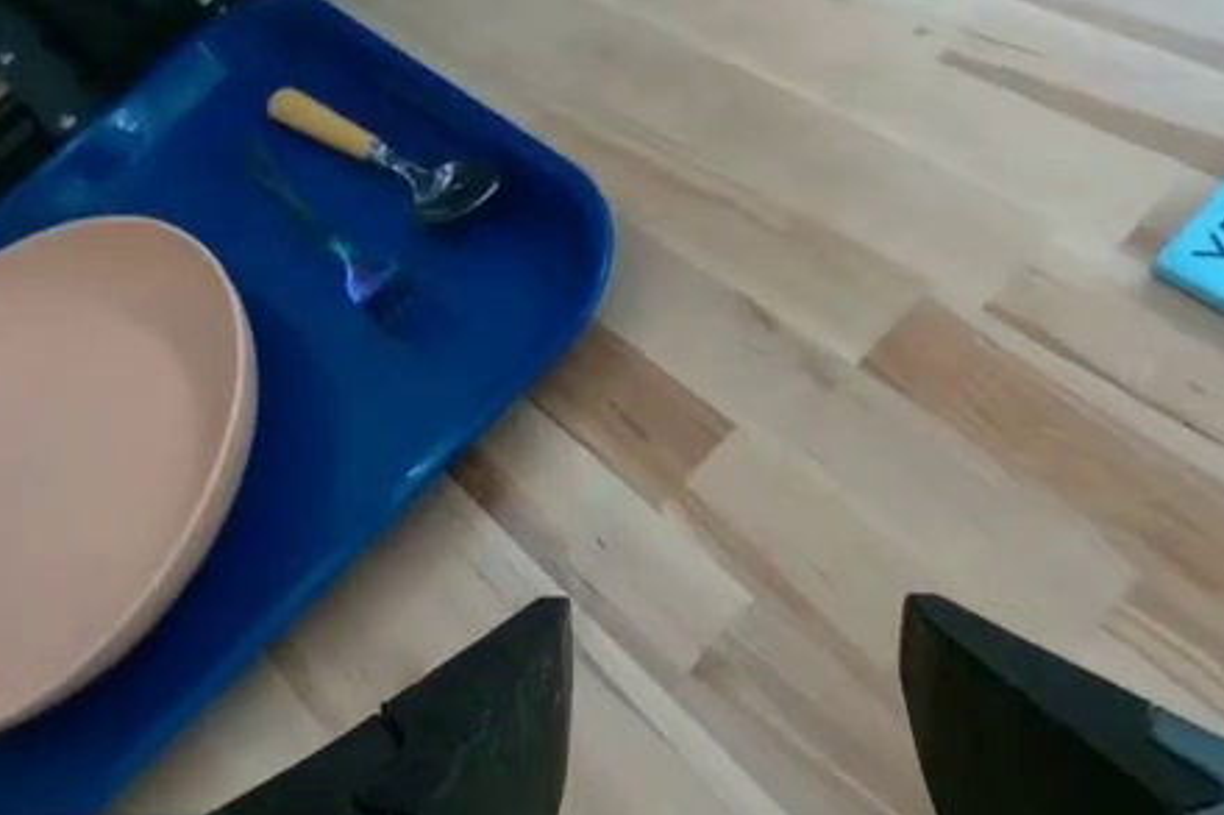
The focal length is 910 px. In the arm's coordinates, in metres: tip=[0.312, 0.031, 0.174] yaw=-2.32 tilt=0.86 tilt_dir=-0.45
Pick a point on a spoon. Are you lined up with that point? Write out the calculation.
Spoon: at (382, 148)
Going straight down, the gripper lands at: (906, 801)
Gap right in the picture ≈ -0.217 m
Gap up in the picture ≈ 0.312 m
Picture right, in the arm's axes = (cos(yaw), sin(yaw)) = (cos(-2.32), sin(-2.32)) = (-0.681, -0.732)
Picture up, in the arm's axes = (-sin(yaw), cos(yaw)) = (0.732, -0.681)
Move = gap right × picture right + gap up × picture up = -0.217 × (-0.681, -0.732) + 0.312 × (0.732, -0.681) = (0.376, -0.054) m
Target = tip + move = (0.312, 0.031) + (0.376, -0.054) = (0.688, -0.023) m
Length of the move = √(0.376² + (-0.054)²) = 0.380 m
Lined up (within 0.02 m)? 0.380 ≥ 0.02, so no
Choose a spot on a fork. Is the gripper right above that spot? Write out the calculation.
Fork: at (346, 248)
Going straight down, the gripper lands at: (906, 801)
Gap right in the picture ≈ -0.231 m
Gap up in the picture ≈ 0.257 m
Picture right, in the arm's axes = (cos(yaw), sin(yaw)) = (cos(-2.32), sin(-2.32)) = (-0.681, -0.732)
Picture up, in the arm's axes = (-sin(yaw), cos(yaw)) = (0.732, -0.681)
Move = gap right × picture right + gap up × picture up = -0.231 × (-0.681, -0.732) + 0.257 × (0.732, -0.681) = (0.345, -0.006) m
Target = tip + move = (0.312, 0.031) + (0.345, -0.006) = (0.657, 0.025) m
Length of the move = √(0.345² + (-0.006)²) = 0.345 m
Lined up (within 0.02 m)? 0.345 ≥ 0.02, so no
